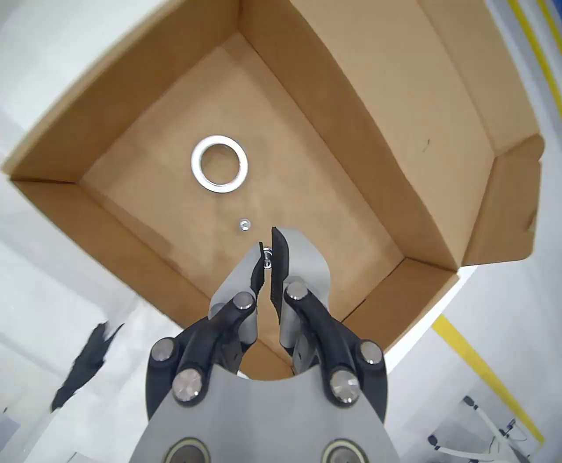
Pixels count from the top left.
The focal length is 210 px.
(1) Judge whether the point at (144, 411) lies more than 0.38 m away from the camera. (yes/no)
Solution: No.
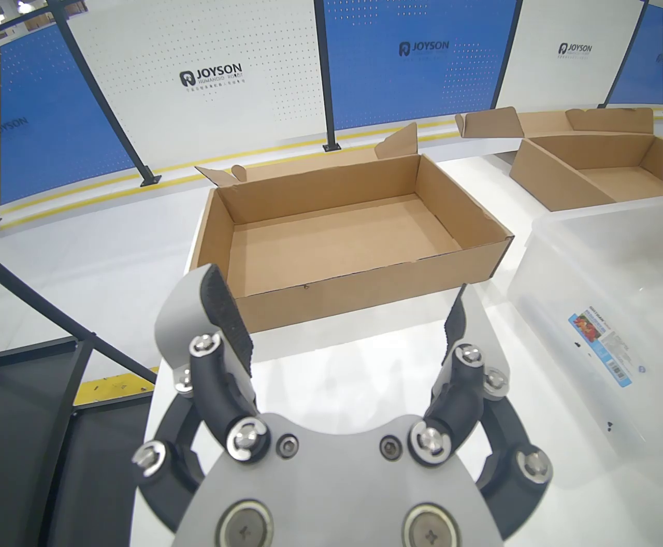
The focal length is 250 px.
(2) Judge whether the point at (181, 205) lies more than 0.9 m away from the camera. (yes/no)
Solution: Yes.
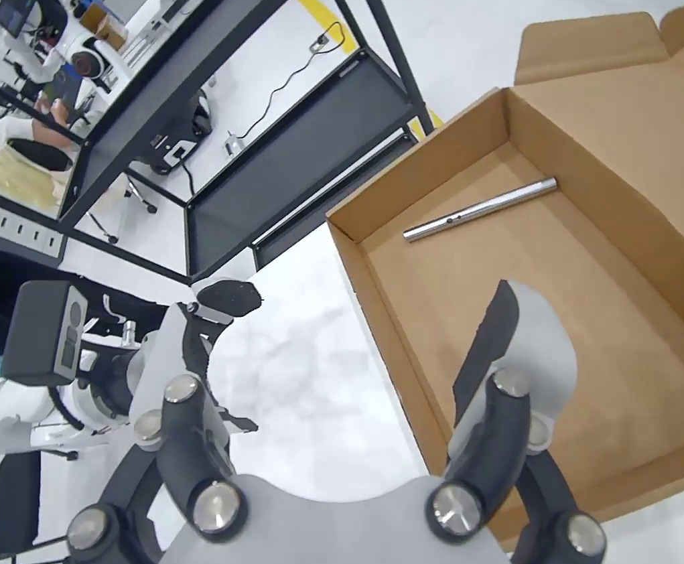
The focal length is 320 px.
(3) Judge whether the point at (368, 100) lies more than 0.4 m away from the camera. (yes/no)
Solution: Yes.
